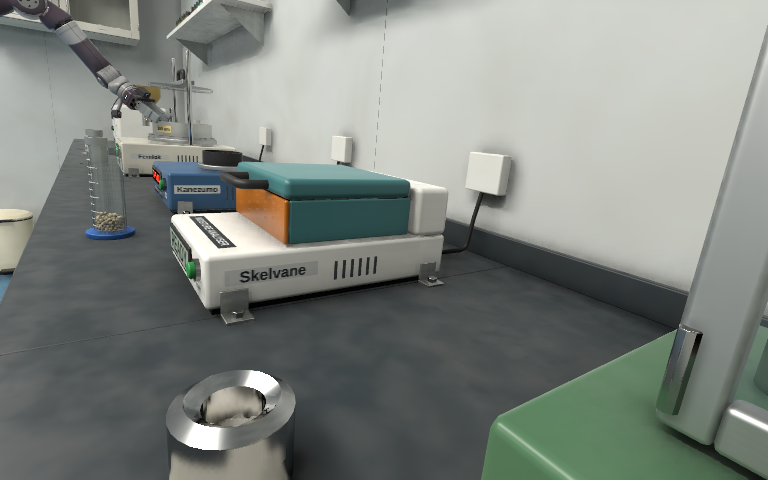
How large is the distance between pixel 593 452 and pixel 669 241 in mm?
486

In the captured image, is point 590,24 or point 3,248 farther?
point 3,248

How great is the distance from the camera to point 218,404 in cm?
25.0

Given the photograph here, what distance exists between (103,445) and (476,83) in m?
0.759

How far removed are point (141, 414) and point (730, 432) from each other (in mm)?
337

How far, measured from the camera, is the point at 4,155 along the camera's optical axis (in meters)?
2.636

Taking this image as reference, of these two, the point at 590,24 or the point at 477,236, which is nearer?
the point at 590,24

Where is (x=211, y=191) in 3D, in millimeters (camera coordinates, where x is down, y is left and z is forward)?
(-108, 385, 912)

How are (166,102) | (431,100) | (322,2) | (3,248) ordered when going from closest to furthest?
1. (431,100)
2. (322,2)
3. (3,248)
4. (166,102)

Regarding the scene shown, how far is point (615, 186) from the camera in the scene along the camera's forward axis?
1.915 ft

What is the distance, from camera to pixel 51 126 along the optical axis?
8.957 ft

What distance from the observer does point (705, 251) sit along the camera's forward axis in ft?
0.490

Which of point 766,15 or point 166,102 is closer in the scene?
point 766,15

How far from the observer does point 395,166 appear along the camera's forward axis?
3.298 ft

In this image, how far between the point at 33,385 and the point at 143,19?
3.353m

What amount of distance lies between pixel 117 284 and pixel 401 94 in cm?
71.2

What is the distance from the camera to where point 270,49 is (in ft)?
5.303

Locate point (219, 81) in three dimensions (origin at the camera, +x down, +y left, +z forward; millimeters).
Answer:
(-880, 913, 2269)

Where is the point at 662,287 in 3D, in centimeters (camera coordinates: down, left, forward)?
(6.1, -35.9, 52.7)

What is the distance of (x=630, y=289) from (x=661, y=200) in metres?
0.125

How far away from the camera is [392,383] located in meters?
0.356

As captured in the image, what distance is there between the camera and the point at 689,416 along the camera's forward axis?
15.7 cm

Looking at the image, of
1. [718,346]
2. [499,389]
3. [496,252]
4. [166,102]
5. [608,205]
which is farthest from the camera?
[166,102]
